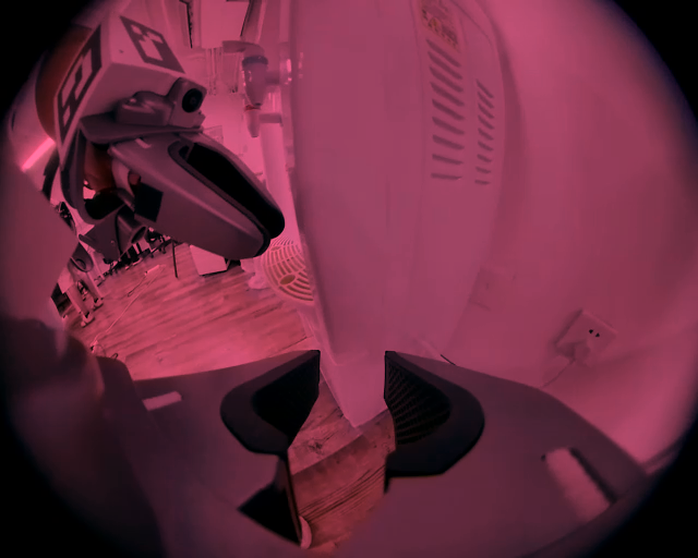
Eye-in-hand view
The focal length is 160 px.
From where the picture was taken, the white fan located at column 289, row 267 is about 20 cm away.
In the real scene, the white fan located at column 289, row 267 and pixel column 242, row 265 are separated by 118 cm, point to point.
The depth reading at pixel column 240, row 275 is 109 cm.
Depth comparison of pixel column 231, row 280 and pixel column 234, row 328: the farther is pixel column 231, row 280.
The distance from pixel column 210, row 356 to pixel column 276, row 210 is 78 cm.
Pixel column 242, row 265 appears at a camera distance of 113 cm.
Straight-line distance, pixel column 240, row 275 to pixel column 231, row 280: 8 cm.
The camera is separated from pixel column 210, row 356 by 53 cm.
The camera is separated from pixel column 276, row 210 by 11 cm.
